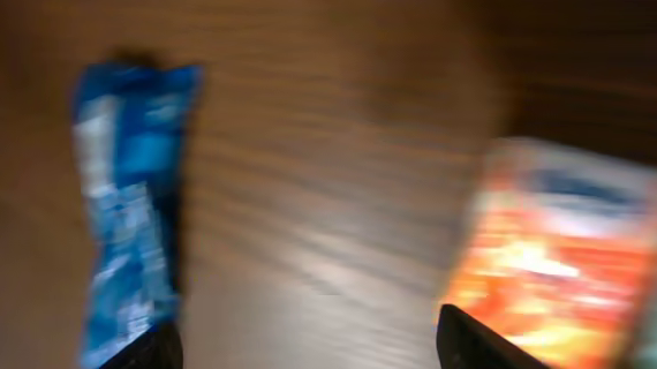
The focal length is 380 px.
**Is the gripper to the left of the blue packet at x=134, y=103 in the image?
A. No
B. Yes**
A. No

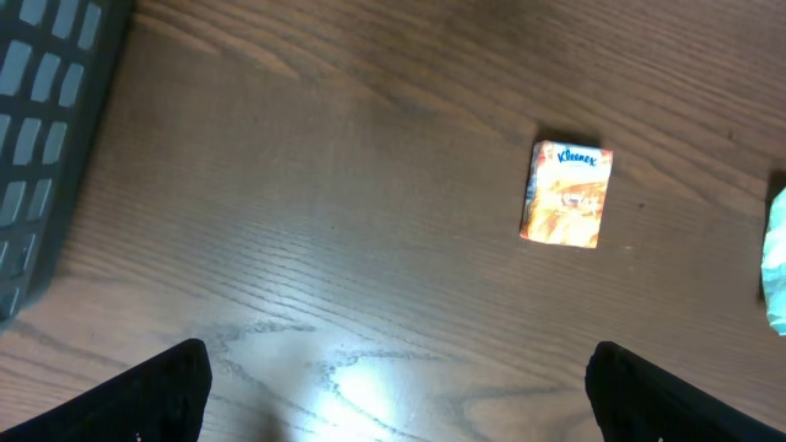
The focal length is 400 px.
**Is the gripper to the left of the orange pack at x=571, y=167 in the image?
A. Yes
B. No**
A. Yes

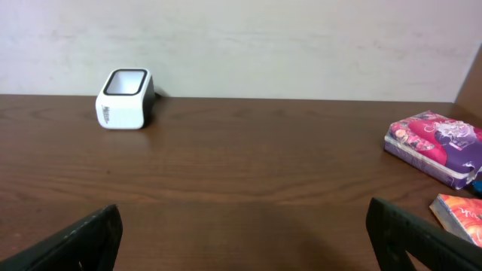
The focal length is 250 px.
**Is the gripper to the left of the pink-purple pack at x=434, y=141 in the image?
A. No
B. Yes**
B. Yes

